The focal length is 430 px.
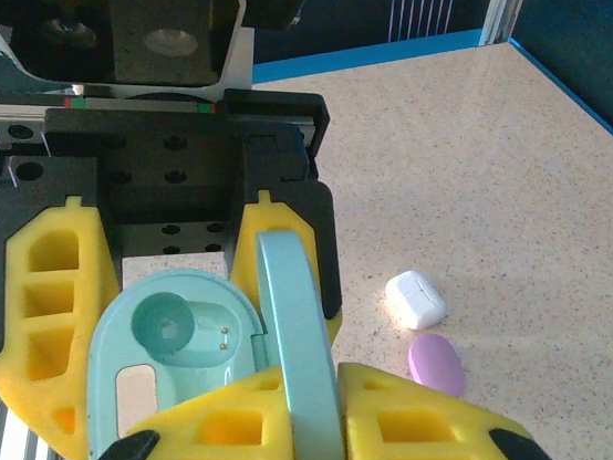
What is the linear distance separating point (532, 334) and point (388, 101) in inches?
15.57

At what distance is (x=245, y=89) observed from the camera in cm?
13.6

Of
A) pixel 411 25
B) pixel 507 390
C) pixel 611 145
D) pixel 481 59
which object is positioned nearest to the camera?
pixel 507 390

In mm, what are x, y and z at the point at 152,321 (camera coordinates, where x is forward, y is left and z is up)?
(105, 37, -22)

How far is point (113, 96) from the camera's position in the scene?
12.6cm

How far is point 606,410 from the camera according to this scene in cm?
36.7

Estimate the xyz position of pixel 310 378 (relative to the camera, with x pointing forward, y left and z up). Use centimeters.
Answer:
(7.2, -0.1, -2.5)

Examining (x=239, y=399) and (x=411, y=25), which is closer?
(x=239, y=399)

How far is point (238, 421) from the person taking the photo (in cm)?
7.1

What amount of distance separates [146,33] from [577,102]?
2.457 feet

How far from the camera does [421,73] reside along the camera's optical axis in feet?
2.299

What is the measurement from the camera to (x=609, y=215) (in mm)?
500

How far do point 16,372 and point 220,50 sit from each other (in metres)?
0.083

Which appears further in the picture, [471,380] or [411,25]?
[411,25]

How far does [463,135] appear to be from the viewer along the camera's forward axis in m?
0.599

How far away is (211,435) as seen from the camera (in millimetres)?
72

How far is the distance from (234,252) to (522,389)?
35.0 centimetres

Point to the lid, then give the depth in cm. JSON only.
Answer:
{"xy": [297, 330], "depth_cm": 7.5}
